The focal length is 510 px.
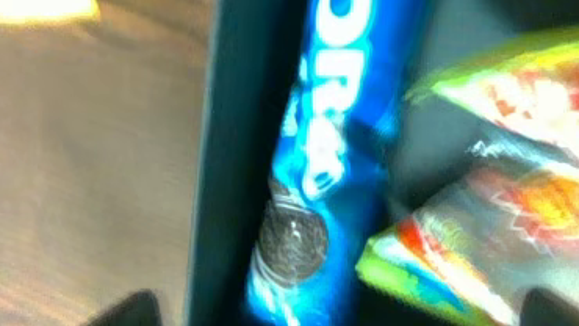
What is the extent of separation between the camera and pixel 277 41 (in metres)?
0.18

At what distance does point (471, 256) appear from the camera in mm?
172

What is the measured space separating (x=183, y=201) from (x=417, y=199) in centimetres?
12.1

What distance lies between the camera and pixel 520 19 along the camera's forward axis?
0.18 metres

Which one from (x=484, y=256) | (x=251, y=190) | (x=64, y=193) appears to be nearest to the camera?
(x=484, y=256)

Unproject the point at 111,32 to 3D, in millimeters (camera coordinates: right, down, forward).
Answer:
(-88, -65, 258)

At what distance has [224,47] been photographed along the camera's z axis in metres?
0.15

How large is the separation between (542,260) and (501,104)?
0.194 feet

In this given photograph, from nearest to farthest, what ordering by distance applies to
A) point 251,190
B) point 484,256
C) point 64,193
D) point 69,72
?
point 484,256 < point 251,190 < point 69,72 < point 64,193

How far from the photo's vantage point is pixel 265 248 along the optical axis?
193 millimetres

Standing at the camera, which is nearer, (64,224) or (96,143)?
(96,143)

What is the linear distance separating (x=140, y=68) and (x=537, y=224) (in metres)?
0.20

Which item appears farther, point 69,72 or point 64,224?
point 64,224

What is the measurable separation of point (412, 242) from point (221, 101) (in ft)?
0.28

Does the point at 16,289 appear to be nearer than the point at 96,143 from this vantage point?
No

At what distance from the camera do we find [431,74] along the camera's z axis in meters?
0.20

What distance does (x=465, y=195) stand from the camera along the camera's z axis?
181 millimetres

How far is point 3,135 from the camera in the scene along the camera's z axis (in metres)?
0.30

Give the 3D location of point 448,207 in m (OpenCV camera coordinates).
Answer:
(0.058, 0.016, 0.182)

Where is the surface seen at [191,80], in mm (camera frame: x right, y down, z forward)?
(-47, -40, 248)

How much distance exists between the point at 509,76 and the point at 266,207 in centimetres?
10.1

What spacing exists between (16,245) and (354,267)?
0.23m

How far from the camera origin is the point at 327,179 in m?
0.18
